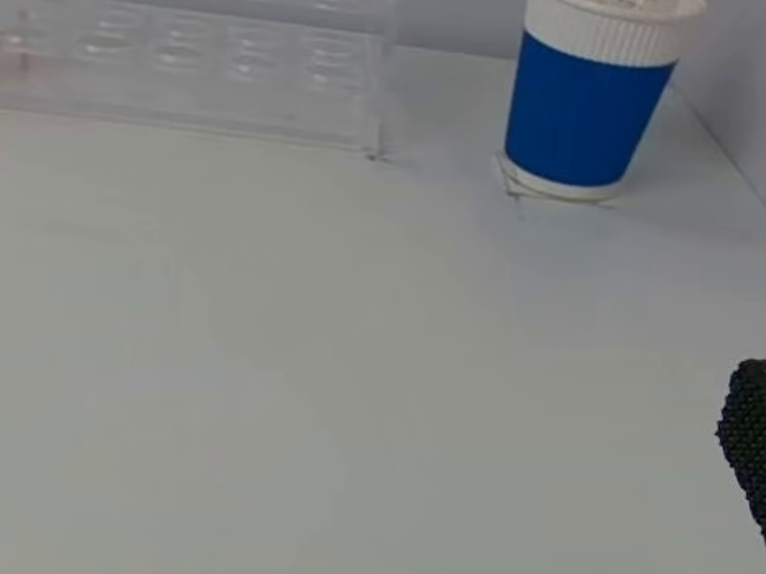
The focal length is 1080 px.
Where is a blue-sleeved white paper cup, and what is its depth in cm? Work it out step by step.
Location: (596, 50)
Endpoints: (585, 198), (616, 6)
Size in pixels = sqrt((616 - 585)**2 + (198 - 6)**2) = 194 px
Physical size ~ 8.7 cm
Depth = focal length * physical size / size in pixels = 1080 * 8.7 / 194 = 48.4 cm
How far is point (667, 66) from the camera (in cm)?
46.5
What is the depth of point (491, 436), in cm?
35.5
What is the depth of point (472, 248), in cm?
45.7
